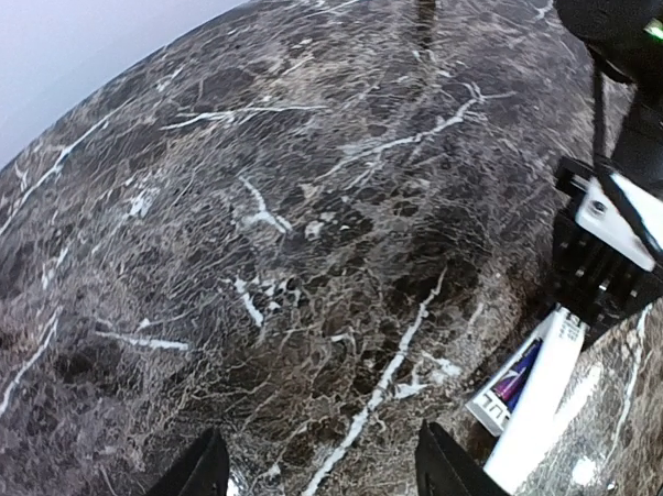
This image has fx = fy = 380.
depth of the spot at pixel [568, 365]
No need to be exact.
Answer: 19 cm
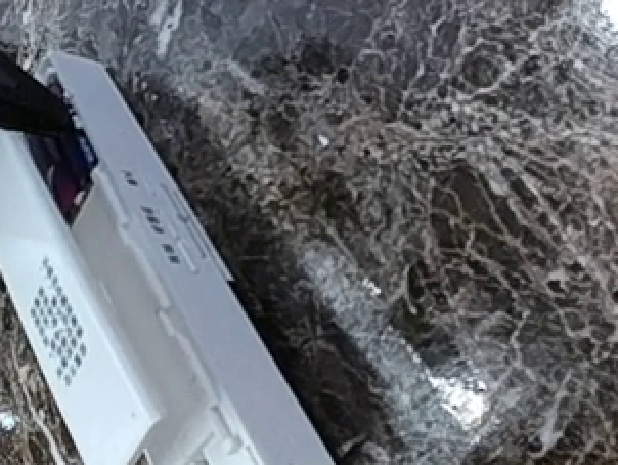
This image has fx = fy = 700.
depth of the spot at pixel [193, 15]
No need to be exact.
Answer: 18 cm
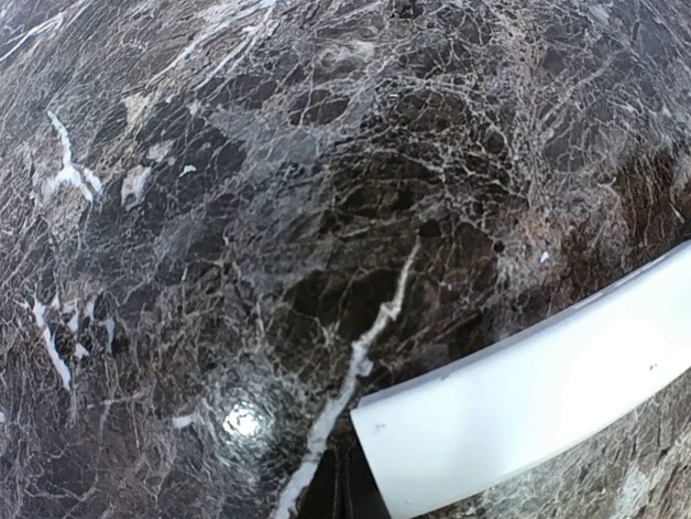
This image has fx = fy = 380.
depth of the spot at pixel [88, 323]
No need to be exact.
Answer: 11 cm
